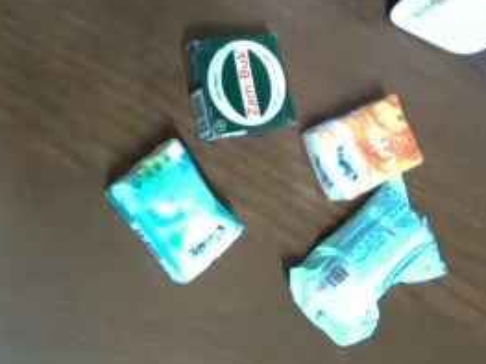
What's the distance from my viewpoint to the teal packet at [165, 202]? (in cm) Round it. Format: JSON
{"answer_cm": 36}

How long is the teal packet at [165, 202] in actual size? (in cm) Round it. Format: JSON
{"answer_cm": 8}

Would you mind estimating how wide the teal packet at [165, 202] is? (in cm) Round it. Format: JSON
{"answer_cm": 5}

